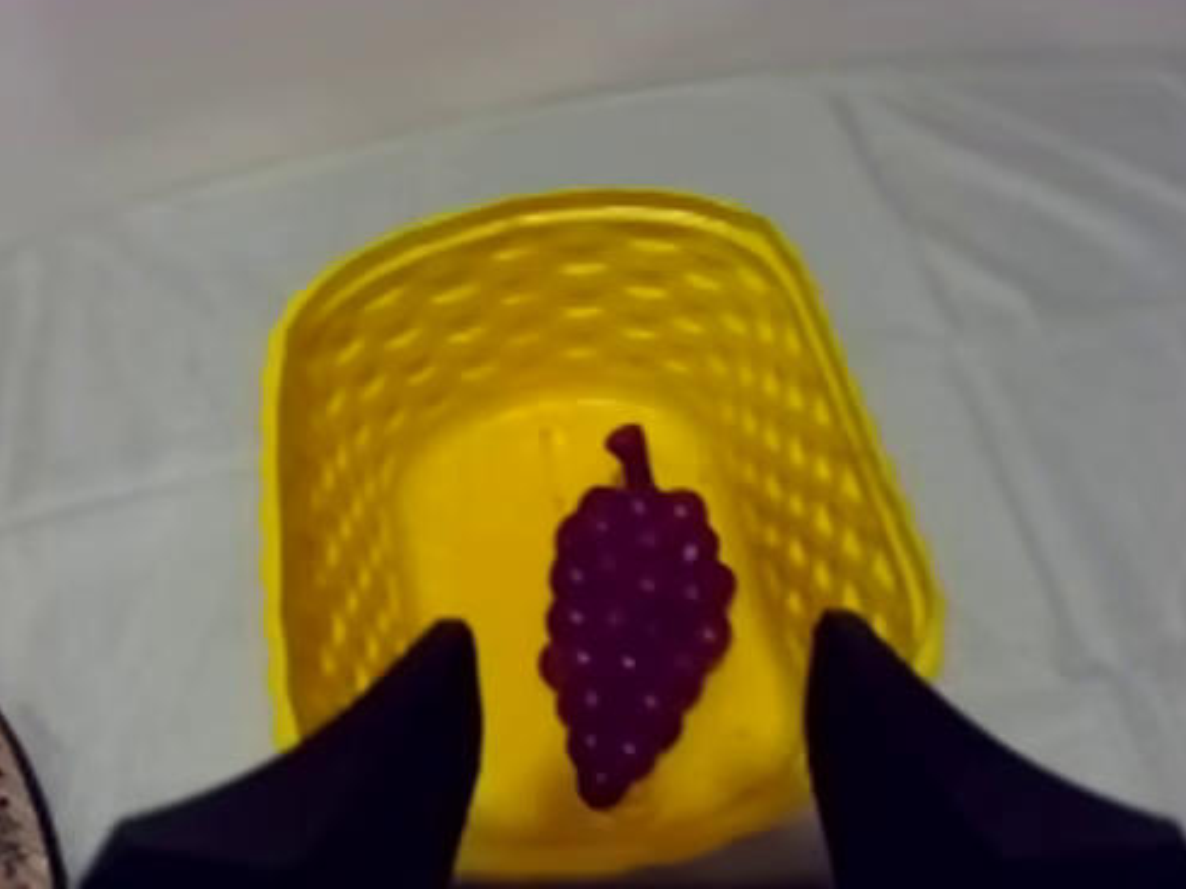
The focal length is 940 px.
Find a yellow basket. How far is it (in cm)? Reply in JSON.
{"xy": [573, 312], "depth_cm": 36.7}
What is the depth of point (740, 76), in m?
0.521
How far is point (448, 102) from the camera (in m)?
0.489
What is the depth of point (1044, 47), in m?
0.552
